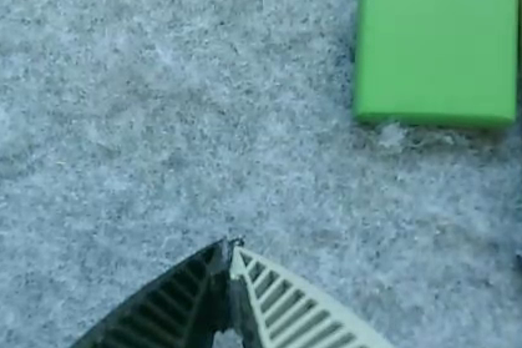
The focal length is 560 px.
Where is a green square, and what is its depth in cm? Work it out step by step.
Pixel: (436, 45)
Opposite edges: (356, 43), (518, 49)
Size in the image = √((518 − 356)² + (49 − 43)²) = 162 px
Real size ≈ 3.5 cm
Depth = focal length × real size ÷ size in the image = 560 × 3.5 ÷ 162 = 12.1 cm
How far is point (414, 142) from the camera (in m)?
0.131
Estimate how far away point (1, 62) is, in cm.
13.9
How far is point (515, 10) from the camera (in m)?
0.124
